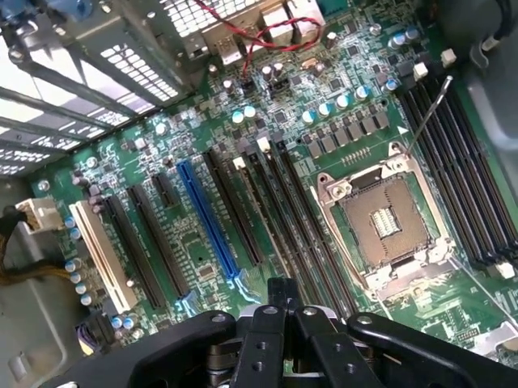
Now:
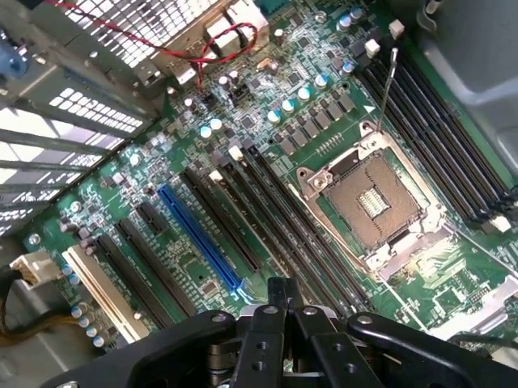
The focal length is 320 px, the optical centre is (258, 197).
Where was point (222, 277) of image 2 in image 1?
[221, 263]
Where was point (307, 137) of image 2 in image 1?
[336, 144]
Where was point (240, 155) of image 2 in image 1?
[268, 147]
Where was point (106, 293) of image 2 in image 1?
[104, 254]
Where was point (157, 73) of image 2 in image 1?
[204, 49]
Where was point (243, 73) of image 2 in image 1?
[287, 67]
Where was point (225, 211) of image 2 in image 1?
[239, 199]
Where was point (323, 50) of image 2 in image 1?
[370, 63]
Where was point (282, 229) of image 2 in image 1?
[291, 229]
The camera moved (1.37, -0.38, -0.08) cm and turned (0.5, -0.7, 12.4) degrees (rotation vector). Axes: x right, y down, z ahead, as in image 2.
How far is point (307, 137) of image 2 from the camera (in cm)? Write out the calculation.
Same point in image 1: (336, 144)
Lens distortion: small
Corrected for the turn = (336, 144) rotated by (-0.5, 0.7, -12.4) degrees = (327, 131)
Parallax in x = 327 − 307 = 20 px
Pixels from centre = 327 − 258 = 69 px
Depth = (focal length × move right − pixels from centre × move ahead) / parallax = (320 × 1.37 − 69 × (-0.08)) / 20 = (438.4 − (-5.52)) / 20 = 443.92 / 20 = 22.2 cm
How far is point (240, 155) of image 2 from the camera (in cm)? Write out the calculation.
Same point in image 1: (268, 147)
Lens distortion: small
Corrected for the turn = (268, 147) rotated by (-0.5, 0.7, -12.4) degrees = (261, 148)
Parallax in x = 261 − 240 = 21 px
Pixels from centre = 261 − 258 = 3 px
Depth = (focal length × move right − pixels from centre × move ahead) / parallax = (320 × 1.37 − 3 × (-0.08)) / 21 = (438.4 − (-0.24)) / 21 = 438.64 / 21 = 20.9 cm
